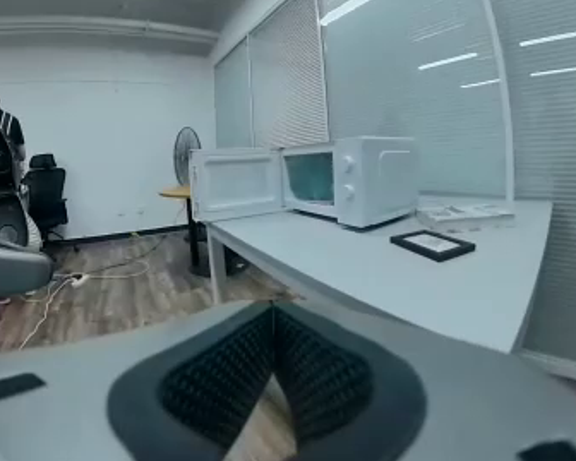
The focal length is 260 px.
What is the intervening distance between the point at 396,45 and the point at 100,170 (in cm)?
342.5

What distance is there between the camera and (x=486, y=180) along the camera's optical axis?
98.3 centimetres

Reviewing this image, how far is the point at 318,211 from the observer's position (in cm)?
87.2

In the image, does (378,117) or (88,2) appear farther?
(88,2)

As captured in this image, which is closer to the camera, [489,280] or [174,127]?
[489,280]

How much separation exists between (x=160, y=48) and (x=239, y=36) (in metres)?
1.32

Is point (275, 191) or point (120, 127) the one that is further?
point (120, 127)

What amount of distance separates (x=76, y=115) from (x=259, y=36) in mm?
2506

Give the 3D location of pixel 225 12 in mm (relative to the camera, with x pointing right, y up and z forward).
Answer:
(-779, 2700, 2463)

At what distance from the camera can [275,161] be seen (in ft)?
3.20

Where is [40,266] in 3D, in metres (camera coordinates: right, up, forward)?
(-0.180, -0.036, 0.148)

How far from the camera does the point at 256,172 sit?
94.8 cm

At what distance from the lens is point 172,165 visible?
318.8 centimetres

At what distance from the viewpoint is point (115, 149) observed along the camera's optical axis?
279.6 cm

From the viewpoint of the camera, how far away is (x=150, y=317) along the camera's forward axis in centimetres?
155.5

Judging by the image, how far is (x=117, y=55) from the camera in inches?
98.13

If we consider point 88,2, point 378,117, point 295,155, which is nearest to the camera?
point 295,155

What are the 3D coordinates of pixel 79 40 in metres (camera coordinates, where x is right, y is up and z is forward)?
(-2.755, 2.349, 2.182)

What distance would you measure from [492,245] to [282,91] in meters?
2.00

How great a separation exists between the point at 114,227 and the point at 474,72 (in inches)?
149.95

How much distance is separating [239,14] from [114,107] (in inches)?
78.07

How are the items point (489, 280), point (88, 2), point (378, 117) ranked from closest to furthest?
point (489, 280) < point (378, 117) < point (88, 2)

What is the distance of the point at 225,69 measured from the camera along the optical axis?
2.79 metres
